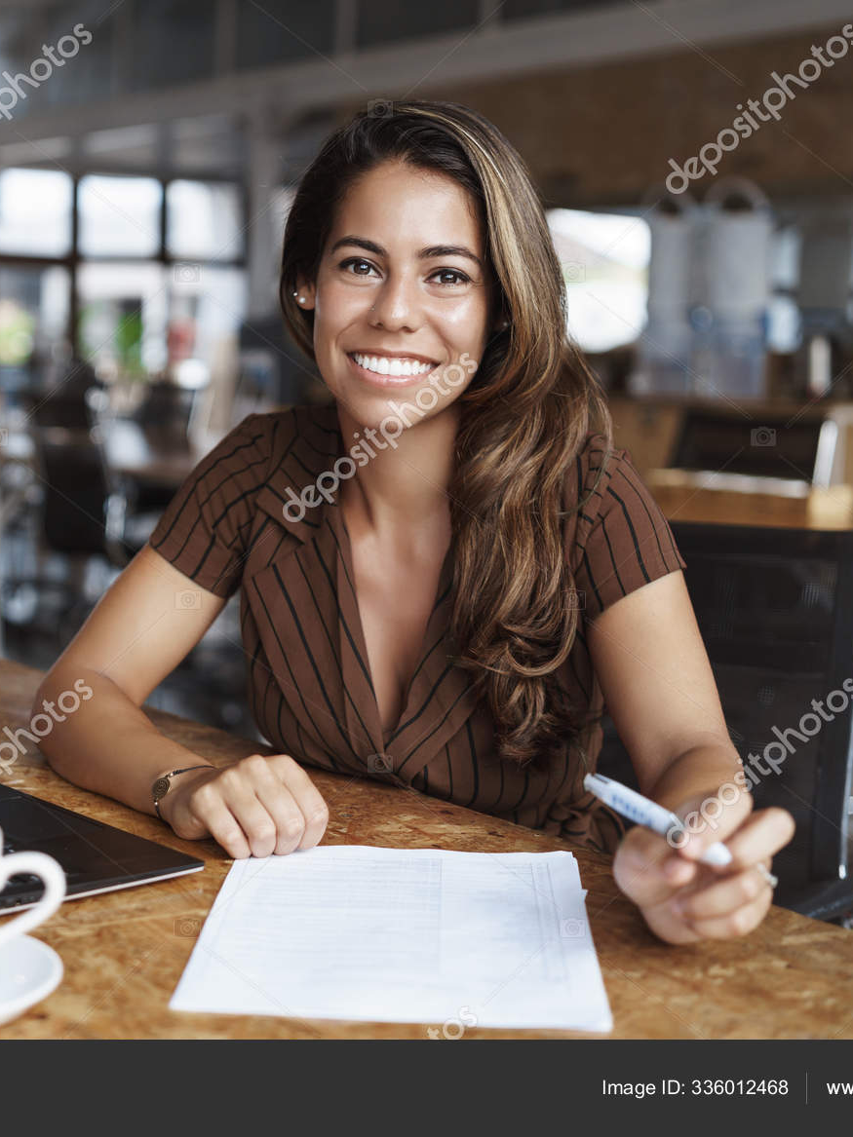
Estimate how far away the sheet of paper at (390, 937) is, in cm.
81.2
